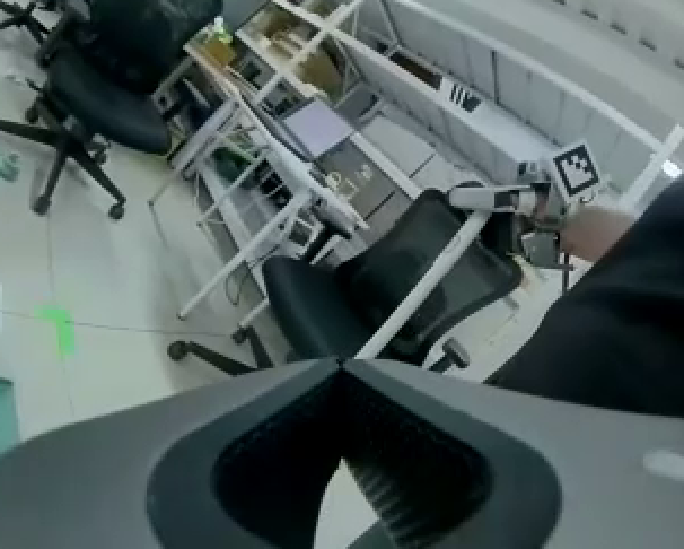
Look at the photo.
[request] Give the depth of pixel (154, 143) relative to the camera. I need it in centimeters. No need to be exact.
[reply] It's roughly 106 cm from the lens.
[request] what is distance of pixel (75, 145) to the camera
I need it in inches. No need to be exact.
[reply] Maybe 43 in.
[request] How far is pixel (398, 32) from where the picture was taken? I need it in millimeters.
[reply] It's 2211 mm away.
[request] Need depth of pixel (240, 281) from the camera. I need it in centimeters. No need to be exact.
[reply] About 185 cm.
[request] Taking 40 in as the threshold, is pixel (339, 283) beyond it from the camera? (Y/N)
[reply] Y
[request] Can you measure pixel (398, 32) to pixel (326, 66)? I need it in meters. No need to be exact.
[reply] About 0.71 m.
